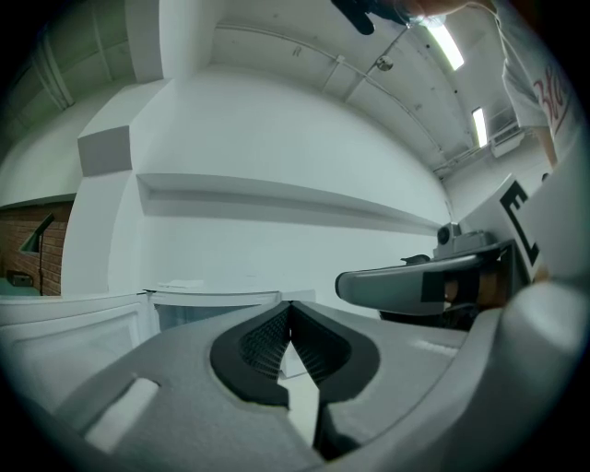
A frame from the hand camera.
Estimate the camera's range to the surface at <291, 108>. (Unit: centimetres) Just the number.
90.8
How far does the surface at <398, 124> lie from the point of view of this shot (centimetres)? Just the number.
167.9
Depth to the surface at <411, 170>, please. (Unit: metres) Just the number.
1.634
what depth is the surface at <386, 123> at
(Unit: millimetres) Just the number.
1713
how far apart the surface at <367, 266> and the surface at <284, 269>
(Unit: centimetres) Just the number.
64.2
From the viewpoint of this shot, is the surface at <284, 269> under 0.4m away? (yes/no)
no
